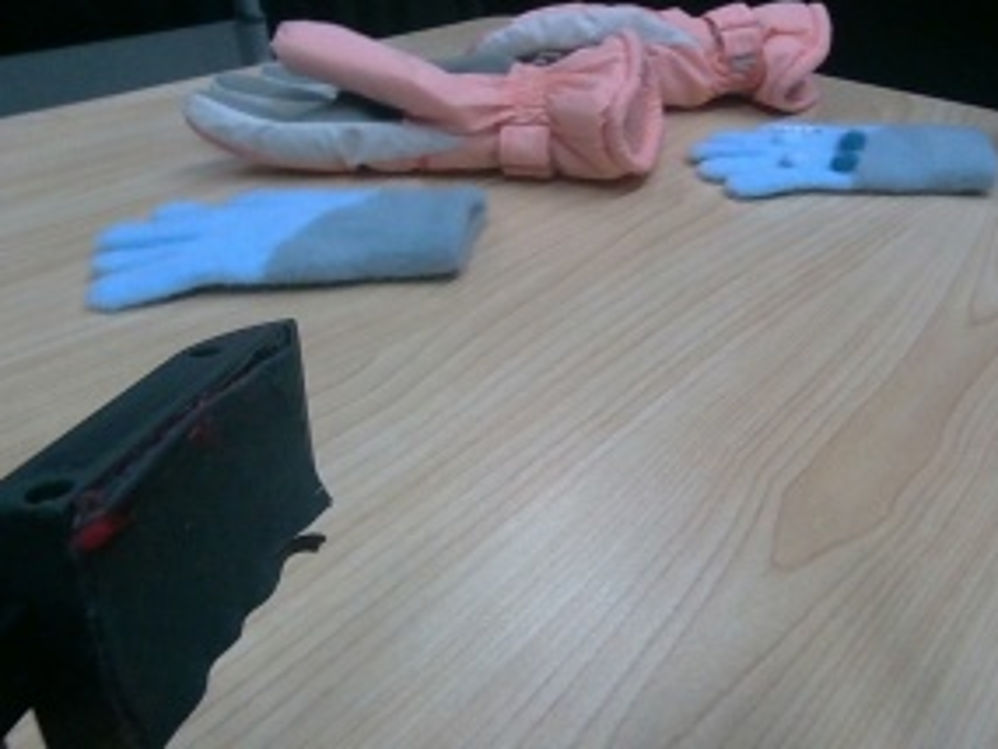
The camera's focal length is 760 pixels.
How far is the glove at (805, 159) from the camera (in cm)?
33.9
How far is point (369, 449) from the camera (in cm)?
19.3
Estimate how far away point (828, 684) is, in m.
0.141
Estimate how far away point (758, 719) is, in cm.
13.5
